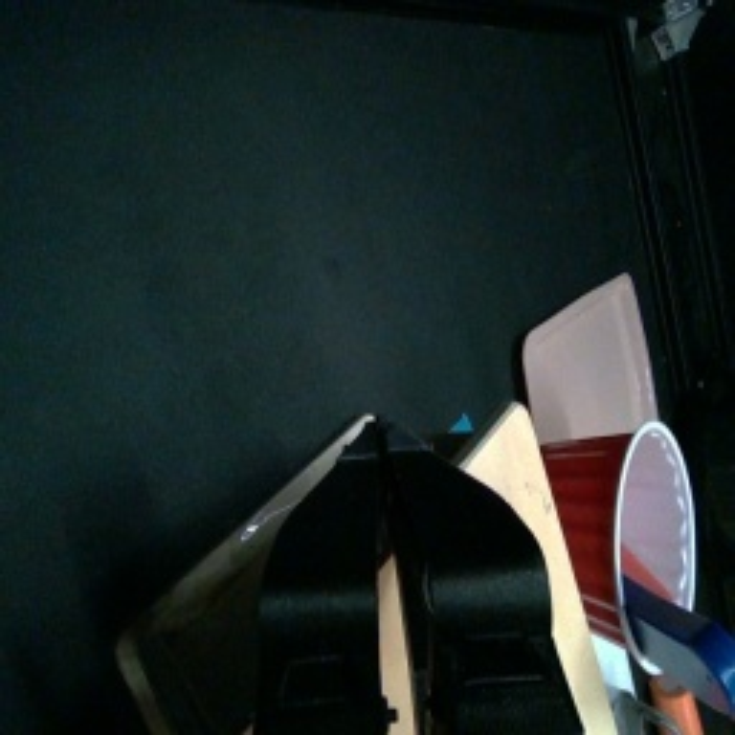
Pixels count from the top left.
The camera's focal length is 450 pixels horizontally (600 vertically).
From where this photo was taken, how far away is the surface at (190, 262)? 21.8cm
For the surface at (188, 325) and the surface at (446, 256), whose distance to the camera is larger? the surface at (446, 256)
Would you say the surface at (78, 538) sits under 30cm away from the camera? yes
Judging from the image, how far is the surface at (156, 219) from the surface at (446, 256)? 19.1cm
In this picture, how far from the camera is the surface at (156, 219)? 21.0cm
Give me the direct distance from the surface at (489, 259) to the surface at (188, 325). 22.9cm
